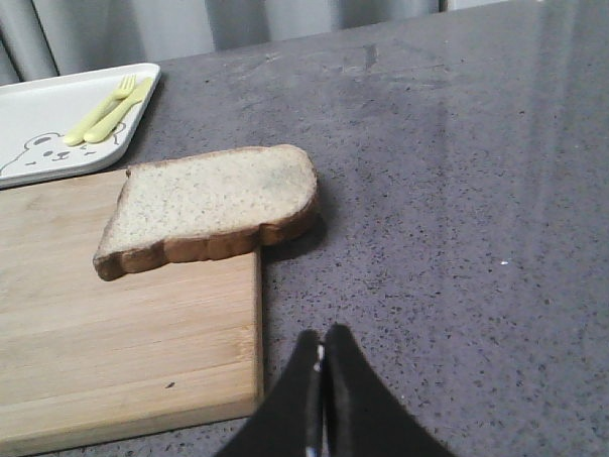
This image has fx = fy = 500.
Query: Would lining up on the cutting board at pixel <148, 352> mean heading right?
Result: no
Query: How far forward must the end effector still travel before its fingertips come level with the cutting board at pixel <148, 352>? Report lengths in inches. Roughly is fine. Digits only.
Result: 5
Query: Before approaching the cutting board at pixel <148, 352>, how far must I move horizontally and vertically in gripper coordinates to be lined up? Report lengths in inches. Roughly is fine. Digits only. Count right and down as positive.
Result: [-4, 3]
